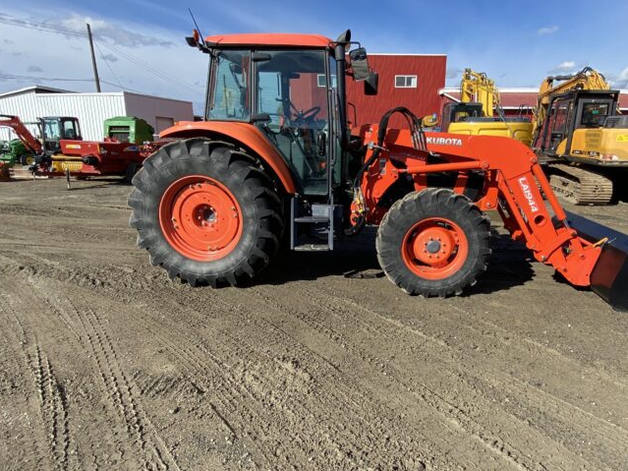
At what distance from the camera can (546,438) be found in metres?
2.39

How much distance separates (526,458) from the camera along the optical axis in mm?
2243

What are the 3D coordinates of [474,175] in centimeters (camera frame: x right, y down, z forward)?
(176, -65, 494)

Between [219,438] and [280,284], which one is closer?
[219,438]

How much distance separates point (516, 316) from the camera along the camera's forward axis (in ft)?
13.1

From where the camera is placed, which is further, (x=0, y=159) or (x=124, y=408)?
(x=0, y=159)

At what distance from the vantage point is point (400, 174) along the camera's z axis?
486cm

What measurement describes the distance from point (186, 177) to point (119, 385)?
94.1 inches

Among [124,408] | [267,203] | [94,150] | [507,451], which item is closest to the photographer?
[507,451]

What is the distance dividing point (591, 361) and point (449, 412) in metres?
1.30

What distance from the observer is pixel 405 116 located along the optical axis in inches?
206

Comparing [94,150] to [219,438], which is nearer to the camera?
[219,438]

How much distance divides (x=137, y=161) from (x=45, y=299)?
11.9 meters

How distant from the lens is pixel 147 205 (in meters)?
4.94

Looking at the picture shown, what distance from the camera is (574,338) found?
350cm

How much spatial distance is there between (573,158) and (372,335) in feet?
30.7

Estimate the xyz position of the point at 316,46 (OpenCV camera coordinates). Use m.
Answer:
(0.05, -1.90, 4.74)

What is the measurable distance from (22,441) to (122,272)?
3035mm

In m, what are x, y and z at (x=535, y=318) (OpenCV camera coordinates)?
(1.96, 0.73, 3.93)

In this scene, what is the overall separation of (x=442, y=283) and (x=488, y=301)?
1.55 ft

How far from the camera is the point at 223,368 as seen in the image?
3.23 metres

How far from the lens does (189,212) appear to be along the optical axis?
5.01 m

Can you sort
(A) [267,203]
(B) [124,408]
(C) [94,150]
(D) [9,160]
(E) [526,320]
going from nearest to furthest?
(B) [124,408] → (E) [526,320] → (A) [267,203] → (C) [94,150] → (D) [9,160]
